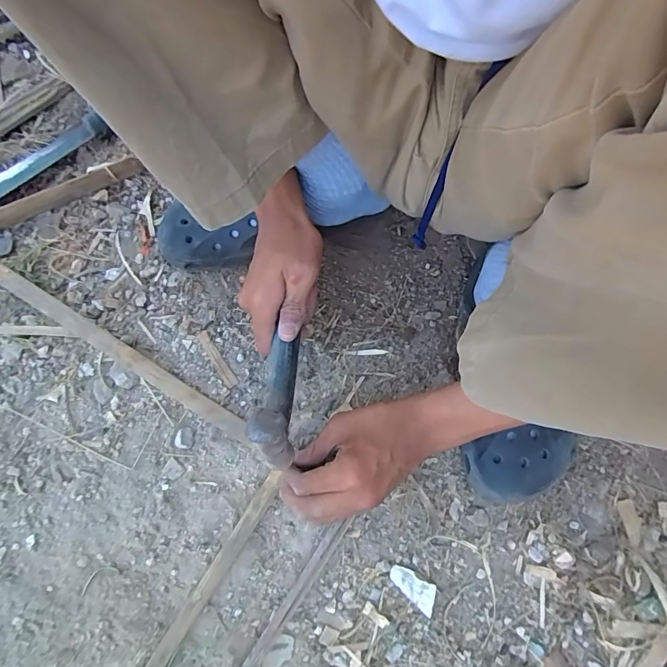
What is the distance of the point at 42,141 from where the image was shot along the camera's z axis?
58.6 cm

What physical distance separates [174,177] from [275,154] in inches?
3.42

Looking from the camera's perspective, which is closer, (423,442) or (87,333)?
(423,442)

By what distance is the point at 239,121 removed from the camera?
30.9cm

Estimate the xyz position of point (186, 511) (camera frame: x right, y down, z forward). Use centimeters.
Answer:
(-14.6, 17.7, 42.4)

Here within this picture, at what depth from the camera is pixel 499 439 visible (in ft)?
1.303

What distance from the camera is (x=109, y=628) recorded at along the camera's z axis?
0.388 metres

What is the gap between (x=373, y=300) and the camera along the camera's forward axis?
498 millimetres

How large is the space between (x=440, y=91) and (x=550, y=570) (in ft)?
1.396

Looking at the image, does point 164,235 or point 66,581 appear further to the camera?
point 164,235

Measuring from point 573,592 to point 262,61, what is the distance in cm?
50.2

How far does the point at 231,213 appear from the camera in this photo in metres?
0.341

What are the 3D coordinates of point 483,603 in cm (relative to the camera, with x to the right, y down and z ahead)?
(14.1, 25.3, 40.0)

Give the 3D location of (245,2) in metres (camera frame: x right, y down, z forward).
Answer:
(-0.049, -0.185, 0.239)

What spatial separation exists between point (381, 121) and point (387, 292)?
0.215 m

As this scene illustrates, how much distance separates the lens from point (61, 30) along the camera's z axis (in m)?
0.218

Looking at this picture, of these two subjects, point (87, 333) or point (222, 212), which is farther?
point (87, 333)

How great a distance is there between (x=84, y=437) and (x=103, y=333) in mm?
111

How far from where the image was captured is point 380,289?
502 millimetres

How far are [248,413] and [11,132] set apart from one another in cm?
52.1

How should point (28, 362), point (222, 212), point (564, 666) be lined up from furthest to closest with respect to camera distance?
point (28, 362) > point (564, 666) > point (222, 212)

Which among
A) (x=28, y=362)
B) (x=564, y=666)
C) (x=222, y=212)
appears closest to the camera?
(x=222, y=212)

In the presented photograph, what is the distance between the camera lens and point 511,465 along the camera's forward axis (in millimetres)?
390
